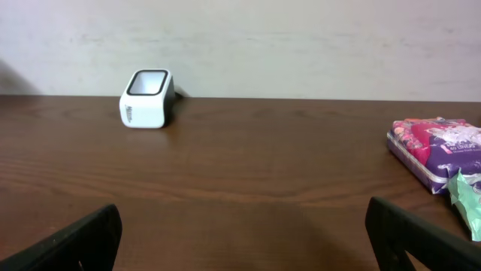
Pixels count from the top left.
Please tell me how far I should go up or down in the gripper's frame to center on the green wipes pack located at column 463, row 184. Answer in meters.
Down by 0.099m.
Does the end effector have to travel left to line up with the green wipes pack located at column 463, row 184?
No.
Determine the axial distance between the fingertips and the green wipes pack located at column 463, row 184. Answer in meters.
0.162m.
